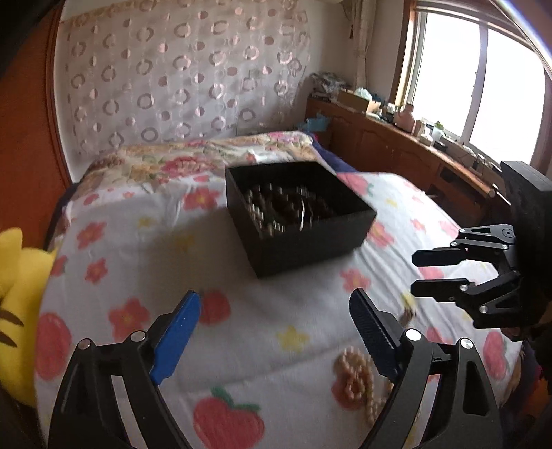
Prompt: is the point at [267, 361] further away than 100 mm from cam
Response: Yes.

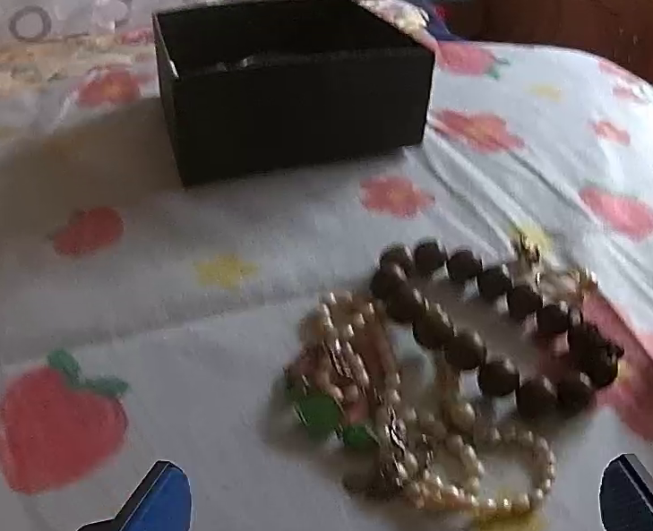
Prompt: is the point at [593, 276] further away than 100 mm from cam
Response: Yes.

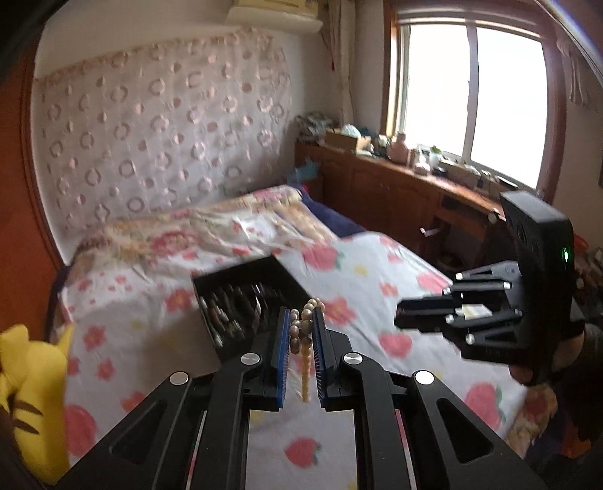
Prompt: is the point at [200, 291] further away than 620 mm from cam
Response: No.

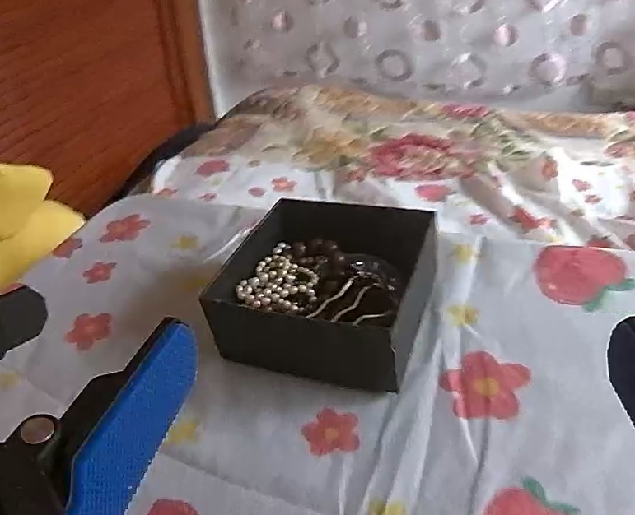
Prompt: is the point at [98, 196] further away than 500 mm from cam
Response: Yes.

